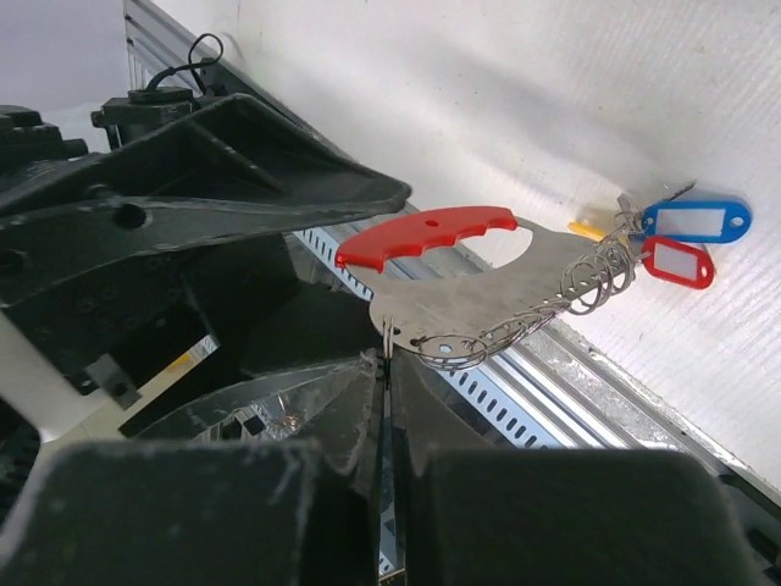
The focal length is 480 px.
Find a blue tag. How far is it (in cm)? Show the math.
Position in the image: (716, 222)
Edges: (696, 200), (696, 242)
Span in pixels = 242 − 200 = 42 px
Physical span ≈ 2.2 cm
Depth = focal length × physical span ÷ span in pixels = 480 × 2.2 ÷ 42 = 25.1 cm
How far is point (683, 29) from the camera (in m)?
0.229
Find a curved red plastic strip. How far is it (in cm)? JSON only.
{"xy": [410, 235], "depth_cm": 20.3}
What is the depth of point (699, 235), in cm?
24.8
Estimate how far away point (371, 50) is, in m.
0.364
